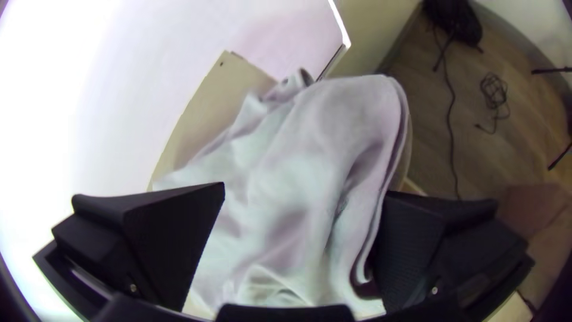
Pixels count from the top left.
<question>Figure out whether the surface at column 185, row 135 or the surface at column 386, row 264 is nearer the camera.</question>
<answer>the surface at column 386, row 264</answer>
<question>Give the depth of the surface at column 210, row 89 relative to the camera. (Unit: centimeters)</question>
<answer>28.2 cm</answer>
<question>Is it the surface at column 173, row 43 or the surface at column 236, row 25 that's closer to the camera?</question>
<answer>the surface at column 173, row 43</answer>
